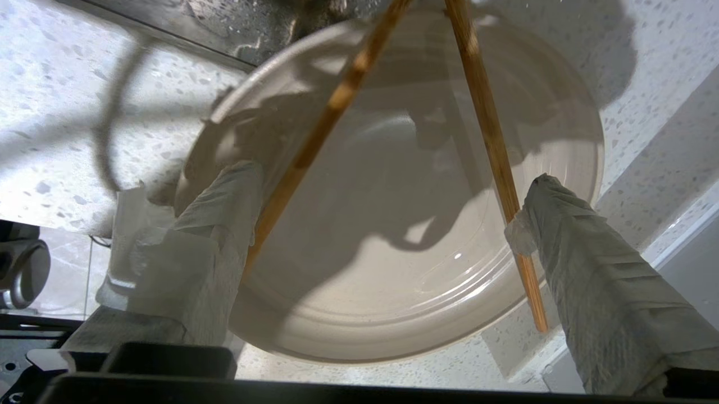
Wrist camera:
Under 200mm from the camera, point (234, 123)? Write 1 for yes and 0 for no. 1
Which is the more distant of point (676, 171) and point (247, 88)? Point (676, 171).
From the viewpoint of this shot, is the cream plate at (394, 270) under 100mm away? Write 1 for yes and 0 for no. 0
